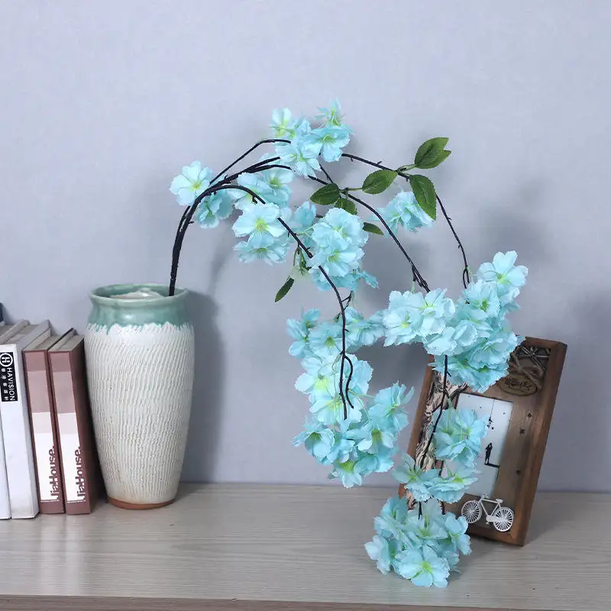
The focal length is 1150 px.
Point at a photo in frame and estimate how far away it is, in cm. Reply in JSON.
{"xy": [502, 438], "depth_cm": 148.5}
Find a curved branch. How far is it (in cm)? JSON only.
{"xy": [324, 274], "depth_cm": 128.9}
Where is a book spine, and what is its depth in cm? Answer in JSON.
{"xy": [43, 431], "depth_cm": 149.1}
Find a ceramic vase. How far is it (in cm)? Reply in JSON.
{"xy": [140, 389], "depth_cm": 147.2}
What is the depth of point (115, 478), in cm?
151.7
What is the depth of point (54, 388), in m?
1.487
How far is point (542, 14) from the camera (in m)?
1.535
